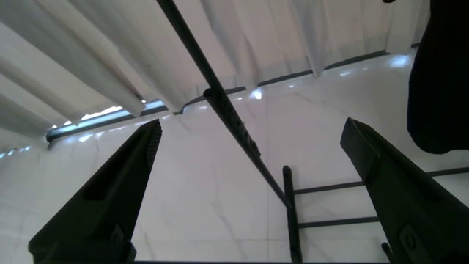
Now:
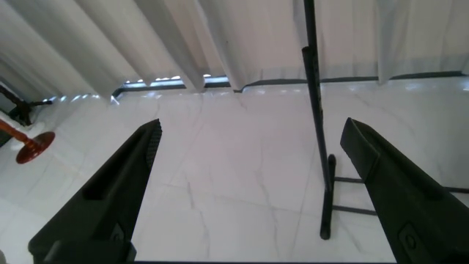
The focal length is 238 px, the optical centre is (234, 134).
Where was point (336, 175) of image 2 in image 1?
[295, 188]
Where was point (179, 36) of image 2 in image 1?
[94, 70]
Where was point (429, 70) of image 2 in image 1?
[357, 54]
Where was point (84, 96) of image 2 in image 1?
[10, 153]
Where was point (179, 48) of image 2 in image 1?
[98, 83]
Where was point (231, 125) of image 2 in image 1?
[178, 154]
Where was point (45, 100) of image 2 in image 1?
out of view
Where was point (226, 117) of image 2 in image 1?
[172, 145]
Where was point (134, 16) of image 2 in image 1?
[34, 58]
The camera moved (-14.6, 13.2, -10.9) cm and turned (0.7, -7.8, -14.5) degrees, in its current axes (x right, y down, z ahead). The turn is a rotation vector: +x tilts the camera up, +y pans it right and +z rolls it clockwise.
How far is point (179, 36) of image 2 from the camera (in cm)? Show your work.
Match in image 1: (94, 70)
Lens distortion: small
Without the rotation = (94, 70) rotated by (-0.7, 7.8, 14.5) degrees = (153, 50)
Parallax in x = 153 − 179 = -26 px
Pixels from centre = 153 − 234 = -81 px
Depth = (focal length × move right − pixels from centre × move ahead) ÷ parallax = (238 × (-14.6) − (-81) × (-10.9)) ÷ (-26) = (-3474.8 − 882.9) ÷ (-26) = -4357.7 ÷ (-26) = 167.6 cm
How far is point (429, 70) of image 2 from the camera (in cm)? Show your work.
Match in image 1: (357, 54)
Lens distortion: small
Without the rotation = (357, 54) rotated by (-0.7, 7.8, 14.5) degrees = (419, 91)
Parallax in y = 91 − 70 = 21 px
Pixels from centre = 91 − 134 = -43 px
Depth = (focal length × move down − pixels from centre × move ahead) ÷ parallax = (238 × 13.2 − (-43) × (-10.9)) ÷ 21 = (3141.6 − 468.7) ÷ 21 = 2672.9 ÷ 21 = 127.3 cm
